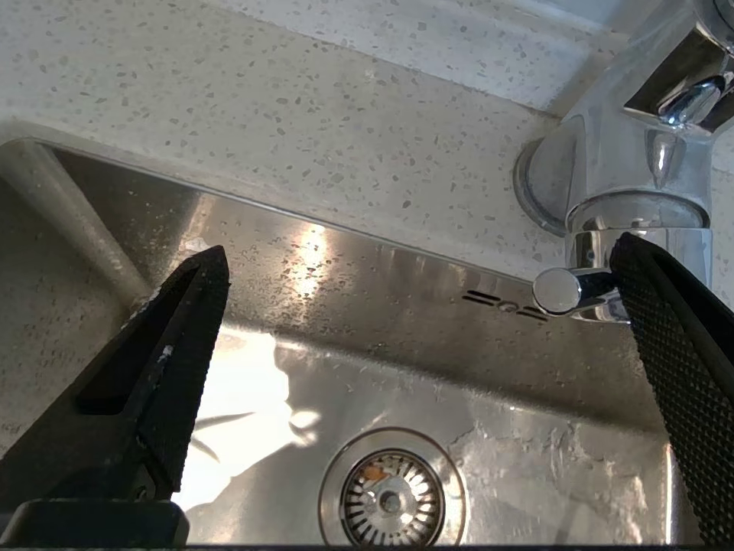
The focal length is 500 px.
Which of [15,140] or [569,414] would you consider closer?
[15,140]

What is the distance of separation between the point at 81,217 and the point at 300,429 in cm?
23.2

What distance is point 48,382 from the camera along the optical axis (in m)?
0.282

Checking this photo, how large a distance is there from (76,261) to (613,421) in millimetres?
432

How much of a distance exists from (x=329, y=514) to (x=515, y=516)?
0.515 ft

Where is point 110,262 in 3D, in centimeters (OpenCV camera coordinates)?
(-16.2, -0.8, 31.5)

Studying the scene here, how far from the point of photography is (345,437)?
0.412 metres

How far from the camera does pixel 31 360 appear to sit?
261 millimetres

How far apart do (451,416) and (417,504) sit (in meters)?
0.077

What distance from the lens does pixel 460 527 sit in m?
0.395

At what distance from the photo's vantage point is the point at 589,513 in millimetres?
416

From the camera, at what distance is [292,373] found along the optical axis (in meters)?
0.424

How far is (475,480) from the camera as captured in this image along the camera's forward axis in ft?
1.348

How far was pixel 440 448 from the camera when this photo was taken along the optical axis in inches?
16.35

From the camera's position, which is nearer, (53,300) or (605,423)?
(53,300)

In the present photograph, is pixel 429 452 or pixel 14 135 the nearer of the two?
pixel 14 135

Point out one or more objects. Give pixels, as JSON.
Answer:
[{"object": "side lever", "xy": [563, 291]}]

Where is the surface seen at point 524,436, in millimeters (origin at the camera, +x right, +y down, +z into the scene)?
(138, 142, 431)
